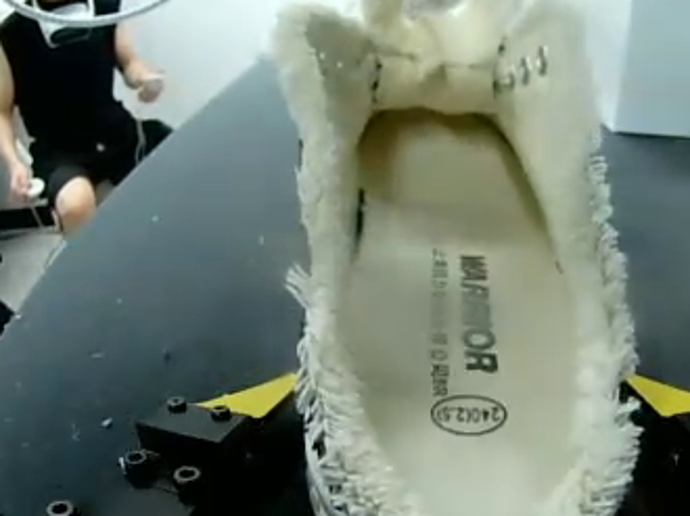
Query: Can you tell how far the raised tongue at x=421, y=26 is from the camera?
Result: Its depth is about 17.1 cm.
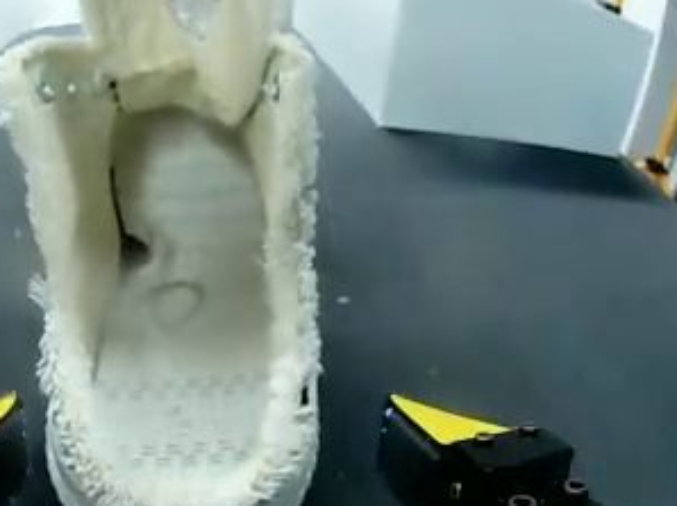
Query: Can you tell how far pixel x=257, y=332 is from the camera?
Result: Its depth is about 16.4 cm.
